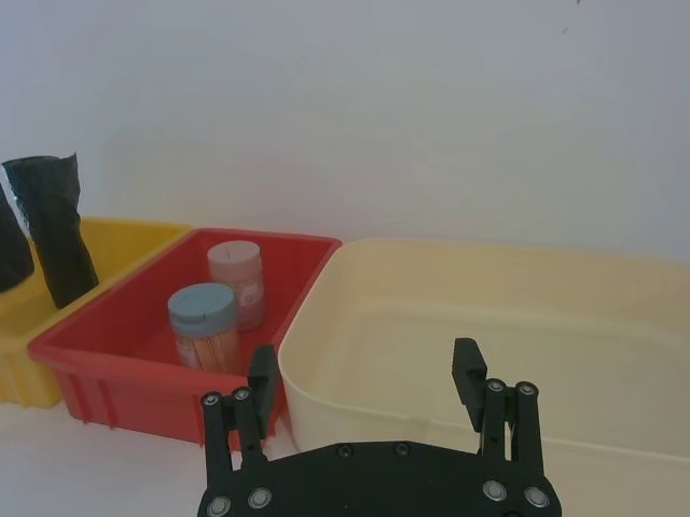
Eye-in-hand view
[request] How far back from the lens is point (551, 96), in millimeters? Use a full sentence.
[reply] From the lens, point (551, 96) is about 409 mm away.
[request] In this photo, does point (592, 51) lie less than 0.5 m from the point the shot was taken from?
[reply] yep
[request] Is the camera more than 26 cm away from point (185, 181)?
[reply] yep
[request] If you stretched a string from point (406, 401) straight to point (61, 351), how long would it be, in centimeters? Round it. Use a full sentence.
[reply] The distance separating point (406, 401) and point (61, 351) is roughly 26 cm.
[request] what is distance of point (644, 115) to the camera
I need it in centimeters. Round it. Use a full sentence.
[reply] Measured from the camera, point (644, 115) is 39 cm away.
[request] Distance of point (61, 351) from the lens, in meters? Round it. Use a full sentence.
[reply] In camera coordinates, point (61, 351) has a depth of 0.29 m.
